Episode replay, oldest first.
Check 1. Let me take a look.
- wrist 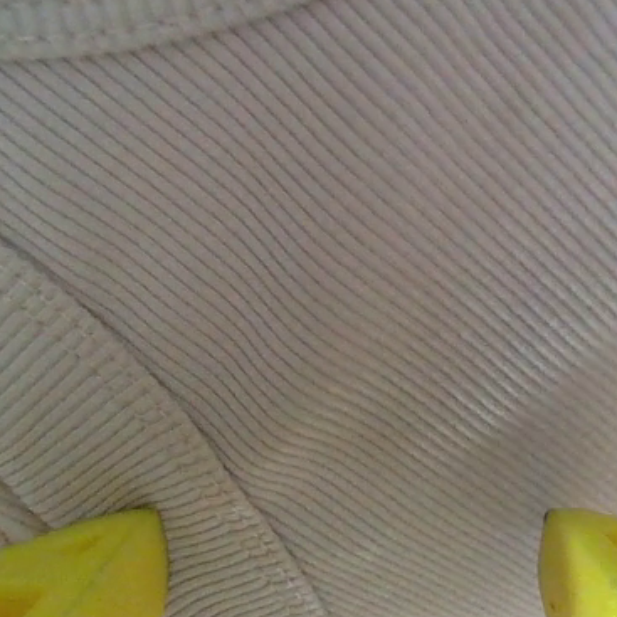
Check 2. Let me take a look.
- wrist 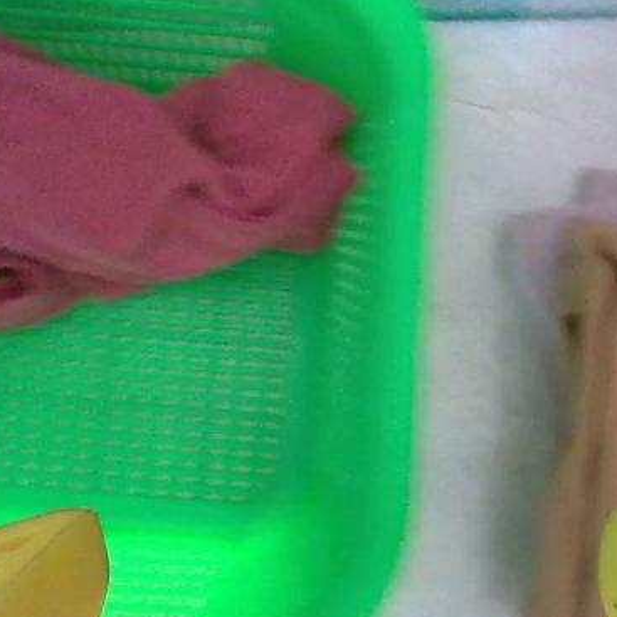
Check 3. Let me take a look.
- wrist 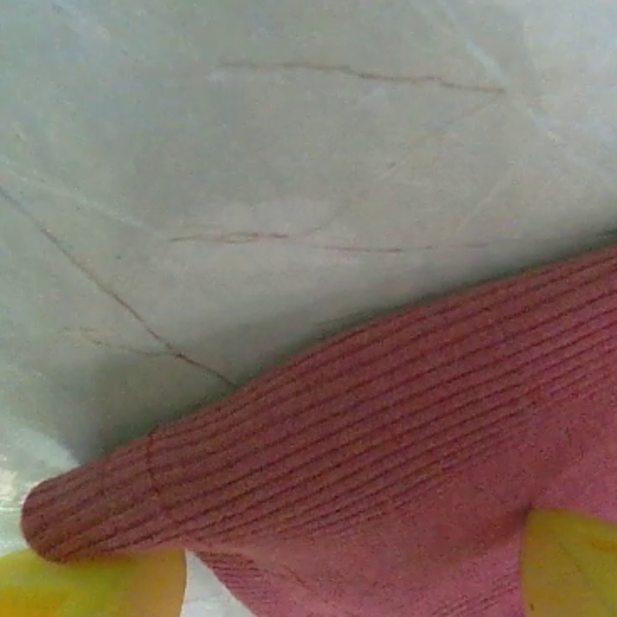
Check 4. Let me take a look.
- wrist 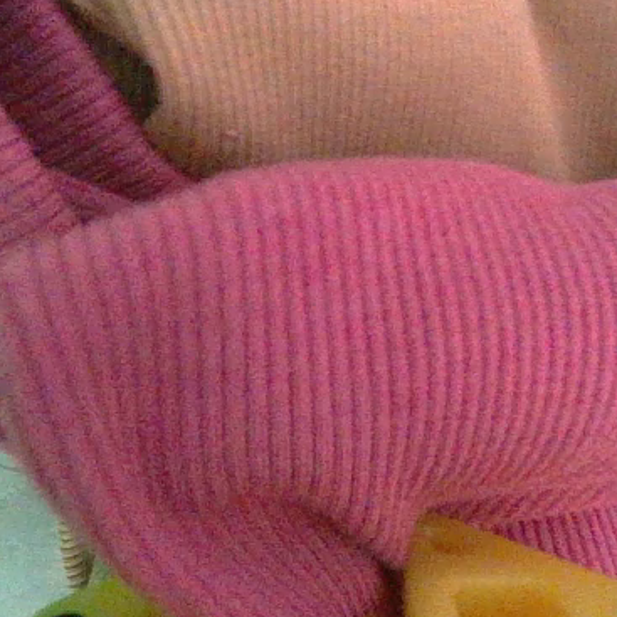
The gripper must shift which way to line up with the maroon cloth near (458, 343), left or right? right
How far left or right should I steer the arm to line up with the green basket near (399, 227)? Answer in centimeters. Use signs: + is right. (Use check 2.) 1.7
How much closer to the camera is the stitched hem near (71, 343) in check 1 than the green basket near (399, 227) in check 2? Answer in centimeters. 13.6
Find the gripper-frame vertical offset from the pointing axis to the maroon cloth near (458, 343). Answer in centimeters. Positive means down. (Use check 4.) -3.9
